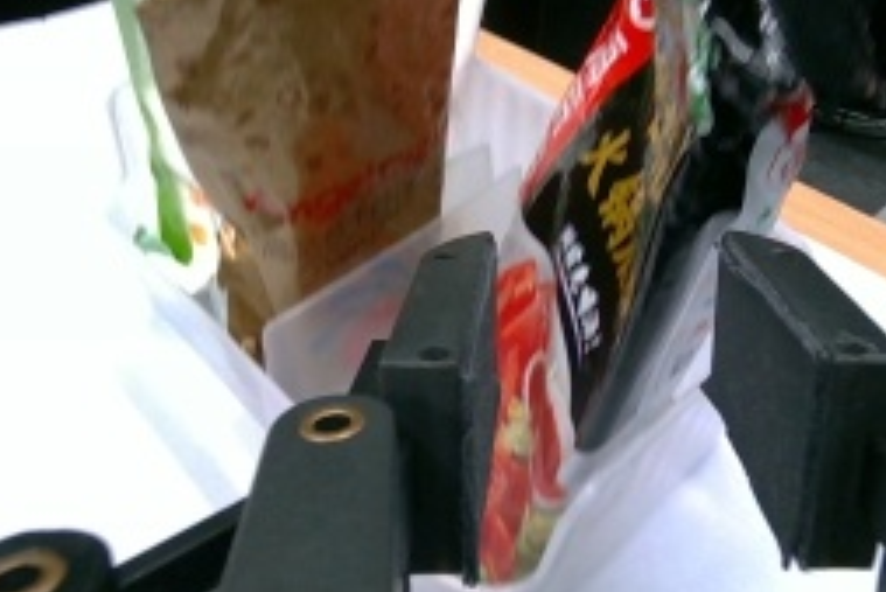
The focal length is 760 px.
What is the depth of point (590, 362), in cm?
17.5
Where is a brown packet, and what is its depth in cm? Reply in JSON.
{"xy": [299, 22], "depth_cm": 18.4}
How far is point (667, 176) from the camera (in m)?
0.132
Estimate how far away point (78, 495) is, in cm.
24.8
